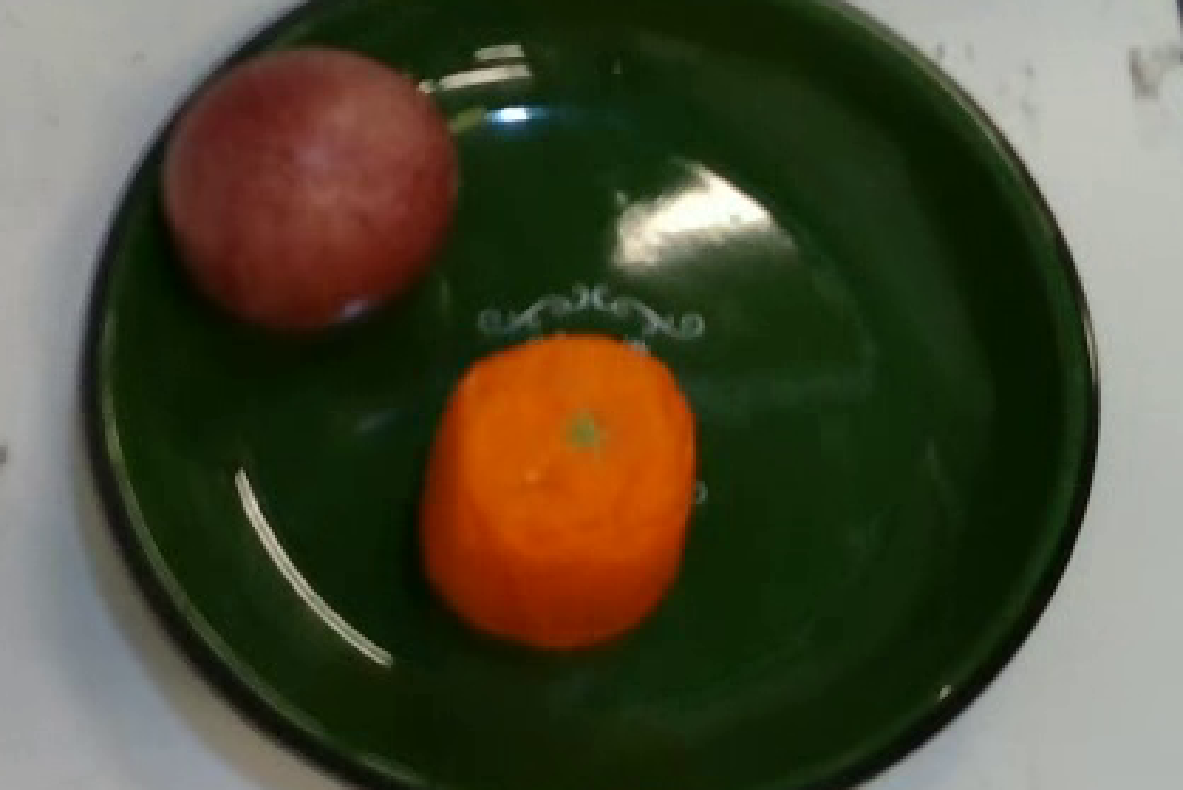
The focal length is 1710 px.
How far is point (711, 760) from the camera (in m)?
0.365
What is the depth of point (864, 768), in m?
0.352
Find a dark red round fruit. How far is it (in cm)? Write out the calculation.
Pixel: (307, 191)
Edge pixels: (162, 189), (454, 189)
Size in the image = 454 − 162 = 292 px
Real size ≈ 6.5 cm
Distance from the camera = focal length × real size ÷ size in the image = 1710 × 6.5 ÷ 292 = 38.1 cm
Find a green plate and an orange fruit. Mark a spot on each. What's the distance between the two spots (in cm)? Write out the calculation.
Green plate: at (878, 199), depth ≈ 42.3 cm
Orange fruit: at (564, 491), depth ≈ 35.1 cm
Difference in the image plane ≈ 11.4 cm
Depth difference = 42.3 − 35.1 = 7.2 cm
Distance = √(difference in the image plane² + depth difference²) = √(11.4² + 7.2²) = 13.5 cm
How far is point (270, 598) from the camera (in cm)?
38.6
